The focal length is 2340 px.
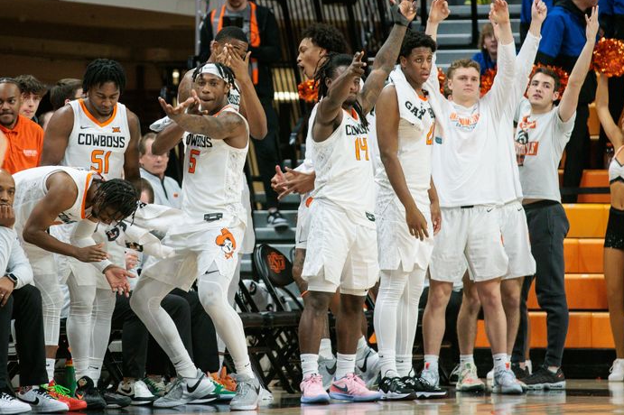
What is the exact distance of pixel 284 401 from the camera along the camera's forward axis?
14613 mm

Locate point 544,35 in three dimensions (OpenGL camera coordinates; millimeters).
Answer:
(2130, 1579, -21502)

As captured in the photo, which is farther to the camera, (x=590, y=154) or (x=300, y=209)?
(x=590, y=154)

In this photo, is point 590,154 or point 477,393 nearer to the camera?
point 477,393

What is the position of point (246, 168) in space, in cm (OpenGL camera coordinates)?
(-63, 37, -2225)

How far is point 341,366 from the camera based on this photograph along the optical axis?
14.2m

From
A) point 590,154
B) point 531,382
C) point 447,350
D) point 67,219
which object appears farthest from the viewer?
point 590,154

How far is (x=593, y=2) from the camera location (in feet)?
70.0

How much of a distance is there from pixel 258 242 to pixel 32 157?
19.3 feet

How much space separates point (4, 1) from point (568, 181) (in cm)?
1054

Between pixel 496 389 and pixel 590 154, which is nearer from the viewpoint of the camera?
pixel 496 389

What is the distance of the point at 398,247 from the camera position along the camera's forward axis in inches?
572

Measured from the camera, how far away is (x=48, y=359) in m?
13.9

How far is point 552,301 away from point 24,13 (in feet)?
54.2

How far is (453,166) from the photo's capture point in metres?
15.8

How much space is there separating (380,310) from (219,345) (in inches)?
70.9

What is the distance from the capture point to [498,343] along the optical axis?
1540 centimetres

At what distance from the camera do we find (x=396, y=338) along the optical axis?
1494cm

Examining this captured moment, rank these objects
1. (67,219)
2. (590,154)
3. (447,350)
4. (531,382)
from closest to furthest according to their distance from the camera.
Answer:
(67,219) → (531,382) → (447,350) → (590,154)

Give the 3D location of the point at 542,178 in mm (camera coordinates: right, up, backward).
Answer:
(1694, 216, -17240)

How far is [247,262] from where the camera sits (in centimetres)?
2158

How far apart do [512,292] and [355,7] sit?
13.6 metres

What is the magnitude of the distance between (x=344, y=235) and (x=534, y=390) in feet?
9.65
